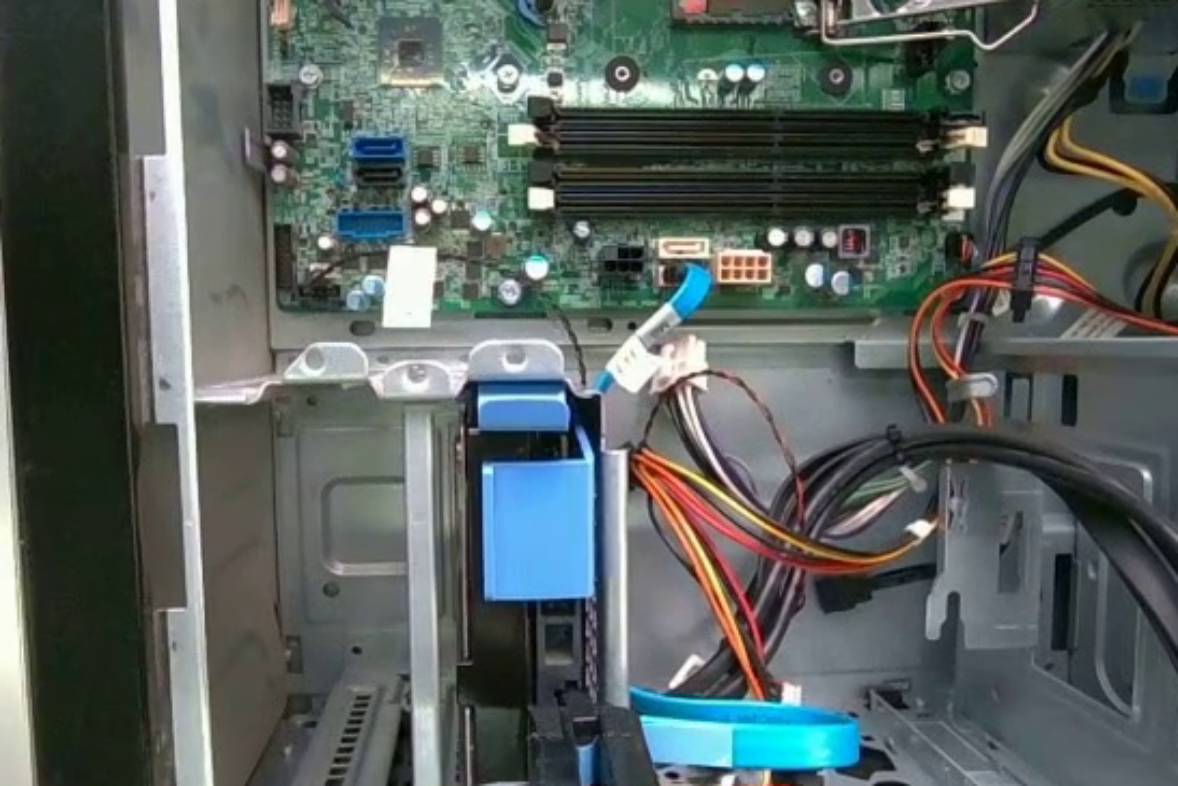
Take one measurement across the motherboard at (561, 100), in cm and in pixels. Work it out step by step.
True span: about 24.3 cm
Endpoints: (265, 100), (970, 100)
Apparent span = 970 - 265 = 705 px
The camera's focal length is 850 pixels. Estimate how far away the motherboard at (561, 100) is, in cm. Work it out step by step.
Distance from the camera = focal length * true span / apparent span = 850 * 24.3 / 705 = 29.3 cm
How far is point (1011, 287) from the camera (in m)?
0.264
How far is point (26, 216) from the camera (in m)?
0.135
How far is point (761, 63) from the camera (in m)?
0.291
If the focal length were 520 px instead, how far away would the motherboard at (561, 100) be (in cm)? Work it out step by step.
Distance from the camera = focal length * true span / apparent span = 520 * 24.3 / 705 = 17.9 cm
